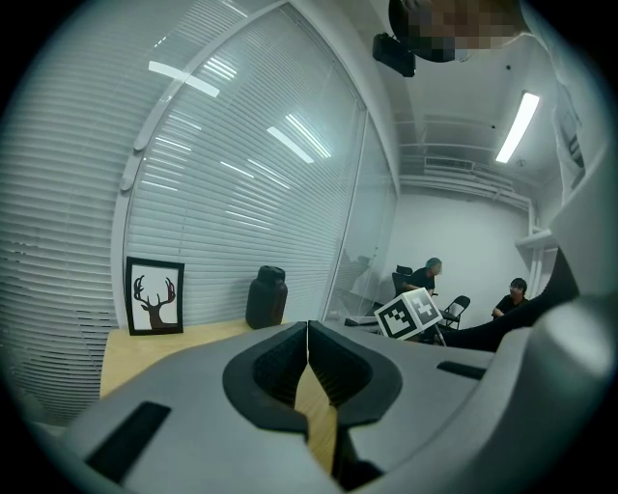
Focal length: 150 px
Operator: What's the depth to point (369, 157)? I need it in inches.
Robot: 47.6
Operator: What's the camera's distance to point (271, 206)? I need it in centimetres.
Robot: 55.8
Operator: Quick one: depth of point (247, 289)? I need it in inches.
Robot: 21.4
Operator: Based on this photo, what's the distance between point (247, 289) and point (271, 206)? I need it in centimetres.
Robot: 34.4
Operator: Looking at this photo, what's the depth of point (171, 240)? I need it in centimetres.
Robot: 31.6
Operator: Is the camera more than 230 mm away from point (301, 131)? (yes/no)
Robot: yes
